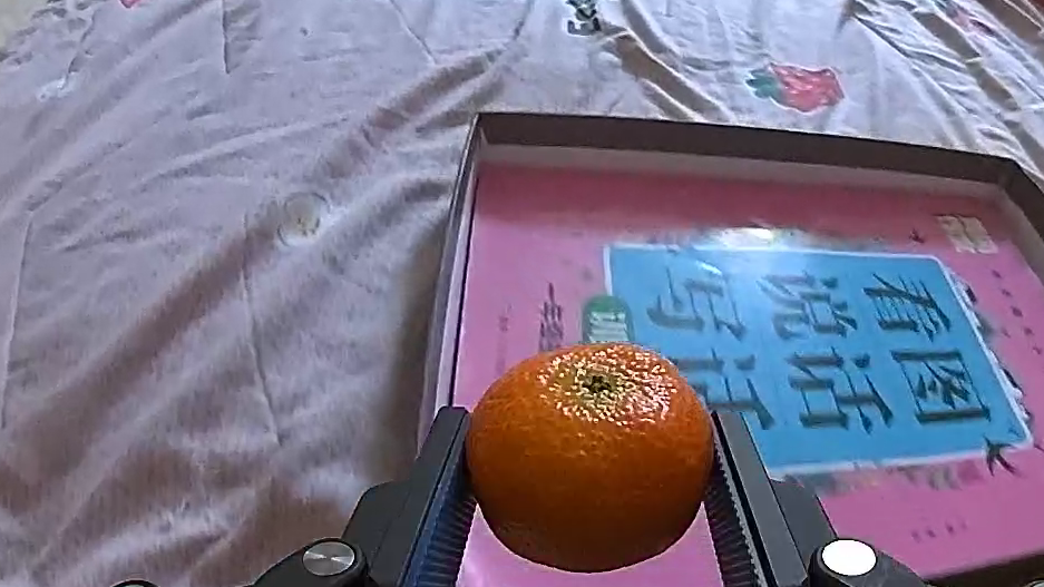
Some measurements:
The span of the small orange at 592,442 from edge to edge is 1.5 inches.
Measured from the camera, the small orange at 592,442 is 3.8 inches away.
